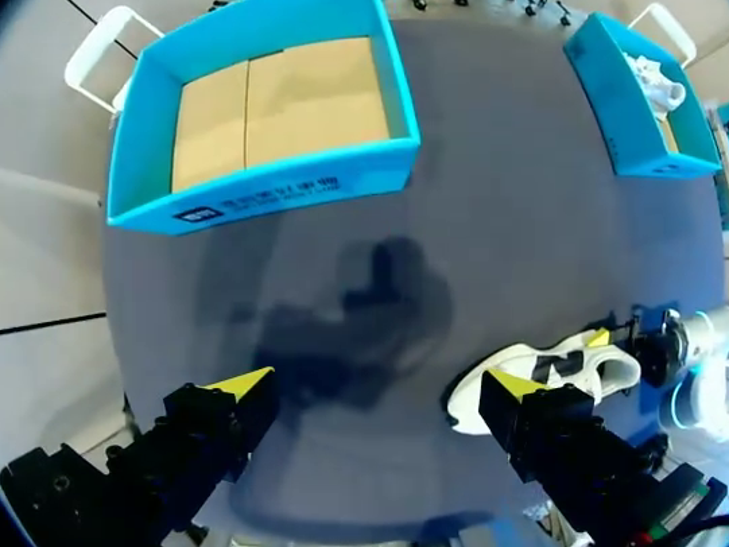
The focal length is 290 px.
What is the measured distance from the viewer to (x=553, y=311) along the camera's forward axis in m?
0.36

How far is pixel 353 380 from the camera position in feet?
1.22

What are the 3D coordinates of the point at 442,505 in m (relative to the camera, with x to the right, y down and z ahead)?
(0.131, 0.417, 0.368)

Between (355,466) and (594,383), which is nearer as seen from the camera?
(594,383)

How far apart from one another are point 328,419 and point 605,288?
1.618ft

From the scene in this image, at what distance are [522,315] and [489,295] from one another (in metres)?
0.06

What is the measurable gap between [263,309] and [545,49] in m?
0.69

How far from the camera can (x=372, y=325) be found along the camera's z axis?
0.37 m

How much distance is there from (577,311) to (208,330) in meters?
0.57

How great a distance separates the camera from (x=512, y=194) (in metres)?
0.36

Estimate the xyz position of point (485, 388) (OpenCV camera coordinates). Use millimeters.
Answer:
(45, 44, 95)

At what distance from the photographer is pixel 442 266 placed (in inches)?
14.32

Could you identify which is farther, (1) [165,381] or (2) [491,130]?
(1) [165,381]

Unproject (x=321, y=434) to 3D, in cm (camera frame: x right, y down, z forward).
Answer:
(-6.7, 24.1, 37.5)

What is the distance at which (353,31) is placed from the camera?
33.8 centimetres

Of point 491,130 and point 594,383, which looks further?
point 491,130

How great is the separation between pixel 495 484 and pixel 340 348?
380mm

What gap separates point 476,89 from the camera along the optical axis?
0.35 m

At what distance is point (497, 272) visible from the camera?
0.36m

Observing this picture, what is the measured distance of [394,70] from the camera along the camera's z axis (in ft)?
0.75

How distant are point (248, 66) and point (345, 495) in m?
0.75

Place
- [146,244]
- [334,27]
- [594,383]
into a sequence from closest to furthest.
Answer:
[594,383] → [334,27] → [146,244]

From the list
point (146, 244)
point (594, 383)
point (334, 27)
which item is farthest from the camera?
point (146, 244)
